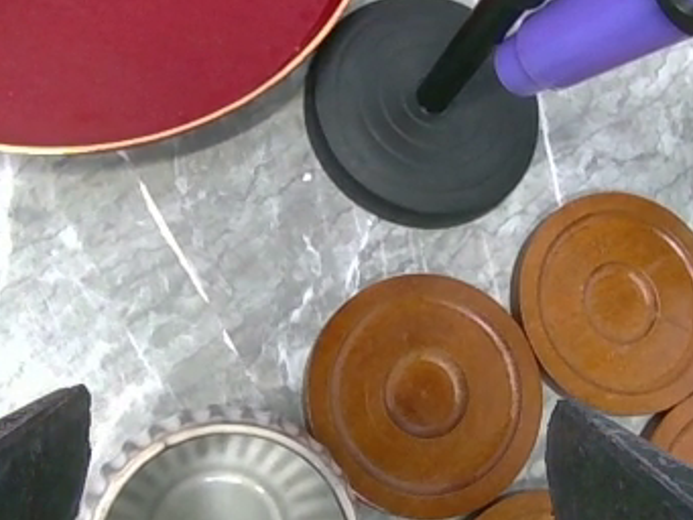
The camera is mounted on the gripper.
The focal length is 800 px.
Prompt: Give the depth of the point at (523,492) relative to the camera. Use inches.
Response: Depth: 13.8 inches.

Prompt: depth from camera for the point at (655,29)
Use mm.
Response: Maybe 241 millimetres.

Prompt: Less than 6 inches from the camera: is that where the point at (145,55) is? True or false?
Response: false

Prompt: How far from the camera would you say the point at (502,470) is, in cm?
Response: Maybe 34.9 centimetres.

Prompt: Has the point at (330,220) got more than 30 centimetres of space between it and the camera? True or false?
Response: true

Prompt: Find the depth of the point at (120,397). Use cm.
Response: That's 33.3 centimetres.

